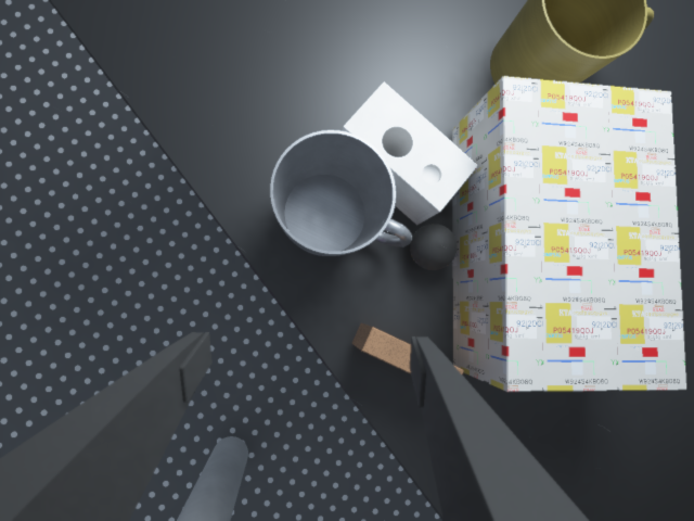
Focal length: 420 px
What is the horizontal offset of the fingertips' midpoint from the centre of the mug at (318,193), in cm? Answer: approximately 9.5 cm
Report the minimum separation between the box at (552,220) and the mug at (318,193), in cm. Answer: approximately 5.7 cm
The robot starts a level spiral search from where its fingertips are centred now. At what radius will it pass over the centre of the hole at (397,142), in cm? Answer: approximately 16.2 cm
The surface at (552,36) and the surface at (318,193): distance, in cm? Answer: approximately 23.3 cm
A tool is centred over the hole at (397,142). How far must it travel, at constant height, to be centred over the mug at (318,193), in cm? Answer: approximately 7.3 cm
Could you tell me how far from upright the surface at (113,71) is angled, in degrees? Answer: approximately 89 deg
